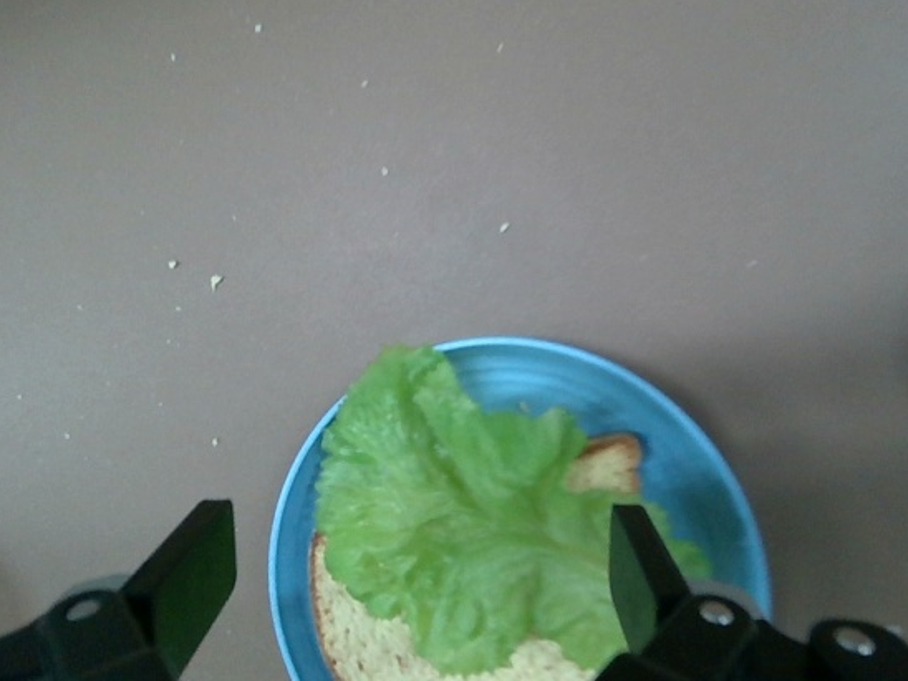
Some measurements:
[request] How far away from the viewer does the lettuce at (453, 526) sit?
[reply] 9.8 inches
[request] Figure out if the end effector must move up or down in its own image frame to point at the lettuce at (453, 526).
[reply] Down
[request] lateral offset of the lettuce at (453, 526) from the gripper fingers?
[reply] 0.2 inches to the right
